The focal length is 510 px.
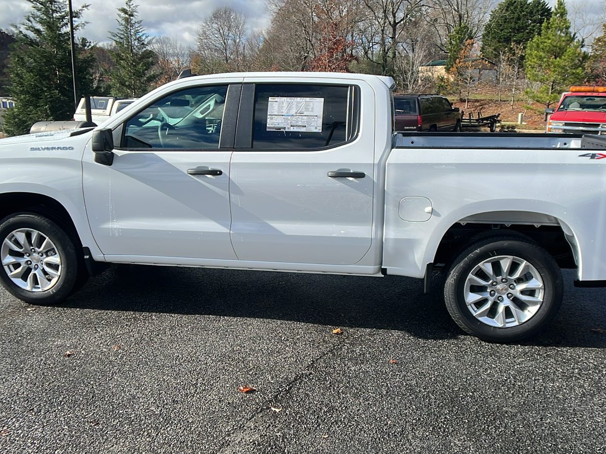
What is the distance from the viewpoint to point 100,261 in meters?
4.37

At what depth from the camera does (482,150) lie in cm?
354

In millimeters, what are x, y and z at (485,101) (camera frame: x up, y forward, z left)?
(8322, 33421, -12084)

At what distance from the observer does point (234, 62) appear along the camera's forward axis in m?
51.8

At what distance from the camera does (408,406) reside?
3015mm

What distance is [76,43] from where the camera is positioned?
2485 cm

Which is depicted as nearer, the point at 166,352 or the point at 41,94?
the point at 166,352

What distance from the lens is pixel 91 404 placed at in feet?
10.1

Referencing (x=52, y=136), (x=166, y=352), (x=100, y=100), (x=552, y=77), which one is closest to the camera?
(x=166, y=352)

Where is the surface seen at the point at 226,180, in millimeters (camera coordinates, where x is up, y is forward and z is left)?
(356, 3936, 583)

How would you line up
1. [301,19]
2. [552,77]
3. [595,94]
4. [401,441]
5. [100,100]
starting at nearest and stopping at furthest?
[401,441] → [595,94] → [100,100] → [552,77] → [301,19]

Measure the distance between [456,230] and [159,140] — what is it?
8.14 feet

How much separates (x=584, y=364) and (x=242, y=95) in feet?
10.5

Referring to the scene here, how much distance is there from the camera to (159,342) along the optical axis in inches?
152

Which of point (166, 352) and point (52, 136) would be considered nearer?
point (166, 352)

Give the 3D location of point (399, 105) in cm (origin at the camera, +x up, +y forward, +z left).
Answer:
(398, 1660, -318)

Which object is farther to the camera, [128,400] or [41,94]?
[41,94]

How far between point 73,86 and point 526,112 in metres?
24.0

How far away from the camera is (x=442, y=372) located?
341 cm

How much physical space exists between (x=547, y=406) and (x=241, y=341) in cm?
212

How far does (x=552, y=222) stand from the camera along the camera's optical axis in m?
3.71

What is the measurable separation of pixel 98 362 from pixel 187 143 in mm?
1757

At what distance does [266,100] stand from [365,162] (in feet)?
3.08
